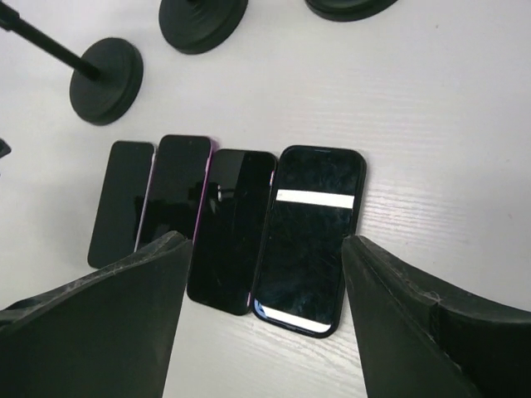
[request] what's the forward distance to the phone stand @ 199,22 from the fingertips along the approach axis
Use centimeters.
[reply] approximately 30.5 cm
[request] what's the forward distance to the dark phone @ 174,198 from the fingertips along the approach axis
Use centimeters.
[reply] approximately 14.8 cm
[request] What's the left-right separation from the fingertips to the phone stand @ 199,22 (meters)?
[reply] left by 0.075 m
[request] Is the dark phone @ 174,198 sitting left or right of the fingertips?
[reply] left
